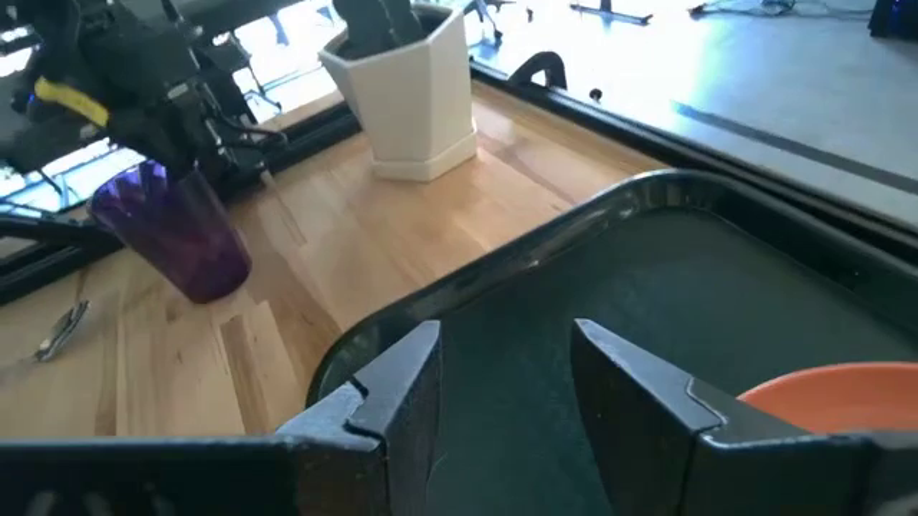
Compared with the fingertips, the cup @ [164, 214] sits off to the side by 253mm left.
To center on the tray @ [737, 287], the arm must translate right.
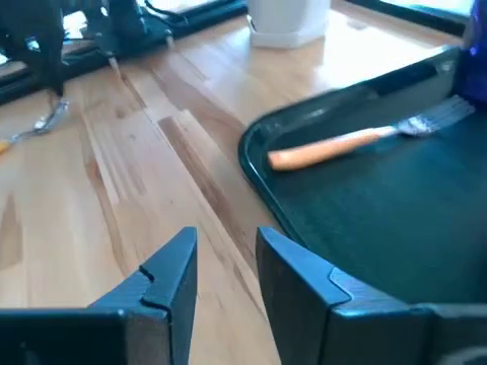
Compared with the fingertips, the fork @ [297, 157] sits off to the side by 84mm right.
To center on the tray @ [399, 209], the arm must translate right.
